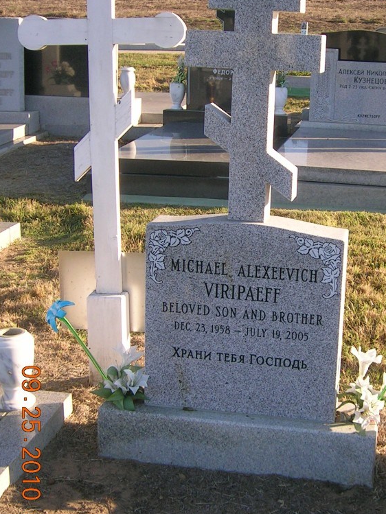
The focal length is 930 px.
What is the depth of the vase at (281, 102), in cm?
886.6
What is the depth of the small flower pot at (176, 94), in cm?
899.0
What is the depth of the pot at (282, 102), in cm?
886.6
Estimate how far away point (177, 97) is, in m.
8.915
